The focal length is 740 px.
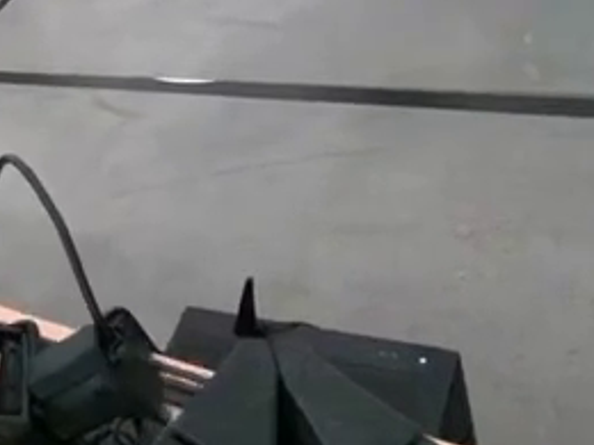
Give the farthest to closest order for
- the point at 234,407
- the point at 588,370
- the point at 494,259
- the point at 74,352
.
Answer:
the point at 494,259 > the point at 588,370 > the point at 74,352 > the point at 234,407

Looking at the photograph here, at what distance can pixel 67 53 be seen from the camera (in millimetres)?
3032

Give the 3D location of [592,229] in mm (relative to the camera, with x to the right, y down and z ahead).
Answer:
(669, 18, 1795)

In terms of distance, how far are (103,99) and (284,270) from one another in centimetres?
120.4

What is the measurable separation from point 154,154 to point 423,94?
0.867 meters

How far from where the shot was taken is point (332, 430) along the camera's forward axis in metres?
0.076

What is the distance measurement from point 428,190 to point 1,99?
1853 mm

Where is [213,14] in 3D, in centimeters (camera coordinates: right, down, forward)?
(-33.5, -81.7, 293.4)

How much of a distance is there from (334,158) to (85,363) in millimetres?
1767

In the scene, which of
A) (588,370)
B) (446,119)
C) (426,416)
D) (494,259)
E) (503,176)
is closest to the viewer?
(426,416)

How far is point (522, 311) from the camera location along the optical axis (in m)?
1.686

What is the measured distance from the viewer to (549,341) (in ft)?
5.321

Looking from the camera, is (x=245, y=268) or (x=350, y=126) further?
(x=350, y=126)

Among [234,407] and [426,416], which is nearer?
[234,407]

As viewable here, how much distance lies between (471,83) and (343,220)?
0.608m

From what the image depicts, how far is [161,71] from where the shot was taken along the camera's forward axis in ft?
9.028

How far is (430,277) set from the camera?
1.818m

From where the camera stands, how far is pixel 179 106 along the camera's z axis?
101.26 inches

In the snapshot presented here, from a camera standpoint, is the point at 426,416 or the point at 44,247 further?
the point at 44,247

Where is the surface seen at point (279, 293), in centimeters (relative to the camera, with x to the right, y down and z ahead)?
(-4.9, 18.1, 189.8)

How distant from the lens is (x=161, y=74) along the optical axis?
274.0 cm

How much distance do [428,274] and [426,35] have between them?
993 mm

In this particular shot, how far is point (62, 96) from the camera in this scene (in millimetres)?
2823
